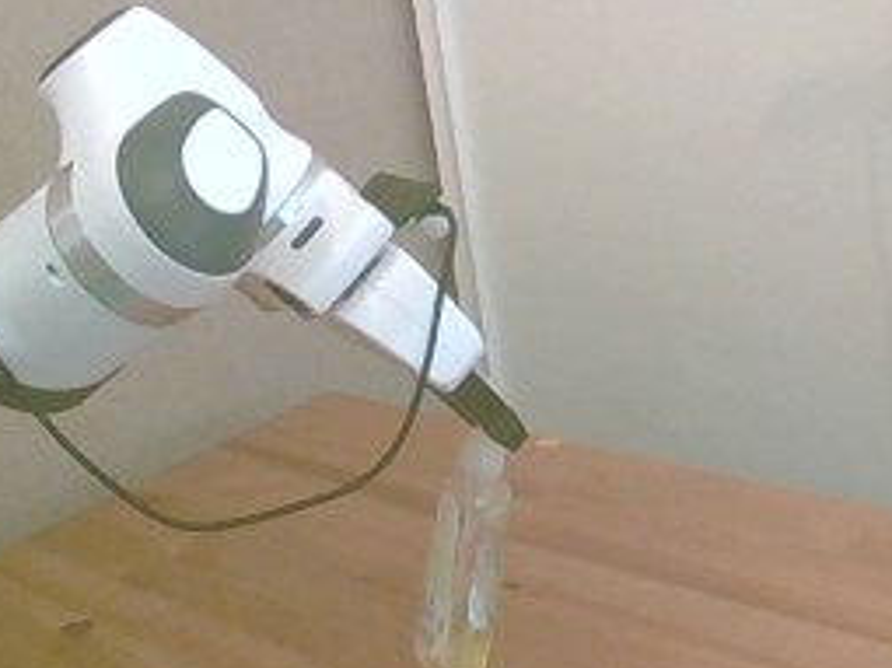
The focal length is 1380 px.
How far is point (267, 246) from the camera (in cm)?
74.6
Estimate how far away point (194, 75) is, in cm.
72.1
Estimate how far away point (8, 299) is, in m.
0.665
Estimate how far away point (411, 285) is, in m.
0.725
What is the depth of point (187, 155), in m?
0.652
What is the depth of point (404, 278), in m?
0.725
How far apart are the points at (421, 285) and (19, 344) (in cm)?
20.1
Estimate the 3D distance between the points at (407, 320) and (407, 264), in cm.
3.0
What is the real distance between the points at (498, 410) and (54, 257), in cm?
29.9
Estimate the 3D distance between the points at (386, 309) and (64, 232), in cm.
16.6
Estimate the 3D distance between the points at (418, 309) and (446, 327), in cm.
1.8
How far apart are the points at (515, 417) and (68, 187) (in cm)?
32.1
